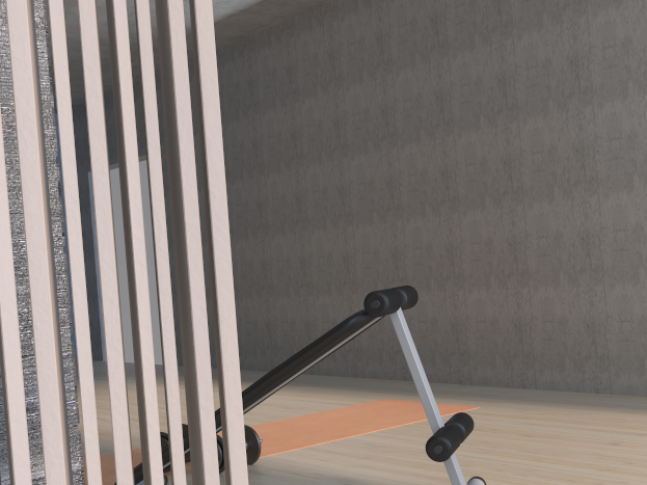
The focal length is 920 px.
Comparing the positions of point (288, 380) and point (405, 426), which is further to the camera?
point (405, 426)

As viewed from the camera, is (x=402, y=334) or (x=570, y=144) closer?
(x=402, y=334)

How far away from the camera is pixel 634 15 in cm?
511

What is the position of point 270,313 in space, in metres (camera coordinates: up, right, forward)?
(-0.58, -0.44, 7.56)

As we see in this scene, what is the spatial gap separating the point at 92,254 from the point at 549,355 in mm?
5819

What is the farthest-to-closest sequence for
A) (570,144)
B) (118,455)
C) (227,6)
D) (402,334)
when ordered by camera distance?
(227,6)
(570,144)
(402,334)
(118,455)

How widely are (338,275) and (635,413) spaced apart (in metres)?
2.79

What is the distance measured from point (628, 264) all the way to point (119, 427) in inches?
188

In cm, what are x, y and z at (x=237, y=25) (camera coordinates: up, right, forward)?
(169, -68, 728)

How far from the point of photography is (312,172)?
7.10 metres

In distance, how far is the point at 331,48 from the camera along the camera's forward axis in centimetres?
689

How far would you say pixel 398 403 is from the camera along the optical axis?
5.42 metres

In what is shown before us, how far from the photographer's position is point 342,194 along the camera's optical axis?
6861mm

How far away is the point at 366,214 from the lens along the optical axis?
6678mm

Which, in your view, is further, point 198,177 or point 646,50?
point 198,177

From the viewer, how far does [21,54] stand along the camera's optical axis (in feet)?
2.35

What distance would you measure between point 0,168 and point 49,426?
0.20 m

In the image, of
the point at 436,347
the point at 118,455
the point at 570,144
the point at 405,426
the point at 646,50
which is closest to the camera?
the point at 118,455

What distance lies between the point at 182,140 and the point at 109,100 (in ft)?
29.5

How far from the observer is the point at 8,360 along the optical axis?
2.26ft

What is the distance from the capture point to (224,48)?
7.90 m

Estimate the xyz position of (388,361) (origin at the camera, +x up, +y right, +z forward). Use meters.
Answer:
(-0.85, 0.46, 6.56)

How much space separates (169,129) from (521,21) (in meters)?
5.11
